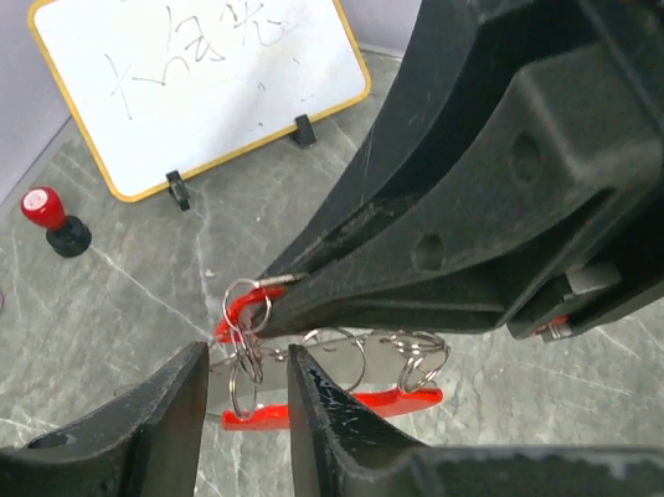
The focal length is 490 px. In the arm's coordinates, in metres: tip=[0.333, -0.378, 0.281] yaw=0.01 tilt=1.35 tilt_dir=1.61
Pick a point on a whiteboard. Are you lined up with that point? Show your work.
Whiteboard: pixel (181, 84)
Spot straight below the gripper: (311, 475)
Error right in the picture ≈ -0.116 m
Error up in the picture ≈ 0.367 m
Picture right, in the arm's axes = (cos(yaw), sin(yaw)) = (cos(0.01), sin(0.01)) = (1.000, 0.010)
Picture up, in the arm's axes = (-sin(yaw), cos(yaw)) = (-0.010, 1.000)
Move = error right * picture right + error up * picture up = -0.116 * (1.000, 0.010) + 0.367 * (-0.010, 1.000) = (-0.120, 0.366) m
Goal = tip + move = (0.333, -0.378) + (-0.120, 0.366) = (0.213, -0.012) m
Length of the move = sqrt((-0.120)^2 + 0.366^2) = 0.385 m
Lined up (within 0.02 m)? 0.385 >= 0.02, so no
